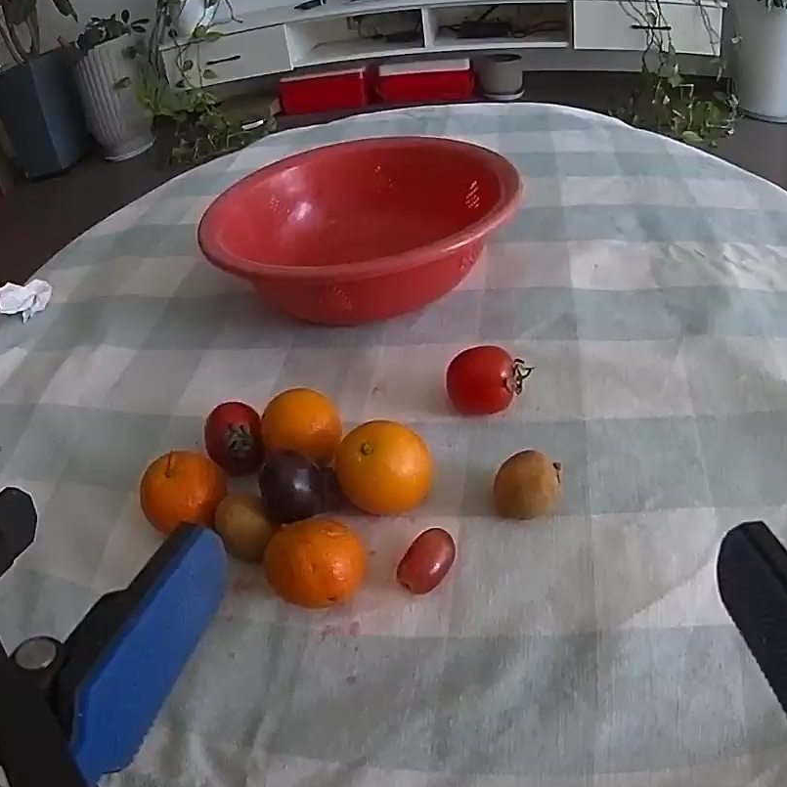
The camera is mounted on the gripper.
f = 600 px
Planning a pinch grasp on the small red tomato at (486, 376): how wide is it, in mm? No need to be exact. 33 mm
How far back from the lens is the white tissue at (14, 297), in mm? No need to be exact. 364 mm
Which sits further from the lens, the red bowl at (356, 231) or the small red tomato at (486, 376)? the red bowl
